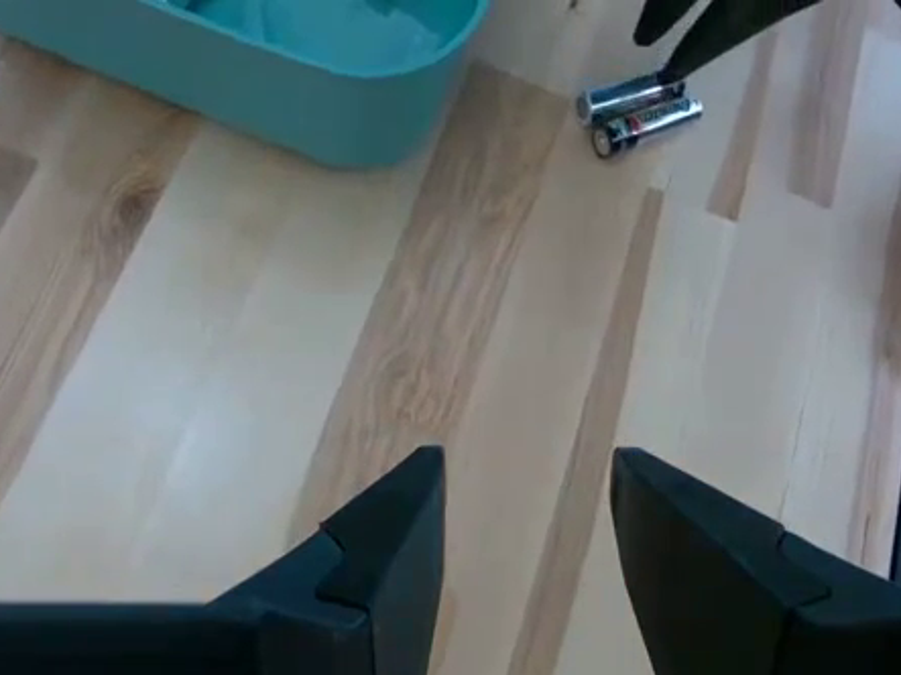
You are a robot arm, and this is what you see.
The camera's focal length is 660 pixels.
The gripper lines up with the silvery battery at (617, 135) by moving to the right.
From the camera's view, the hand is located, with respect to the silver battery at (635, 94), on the left.
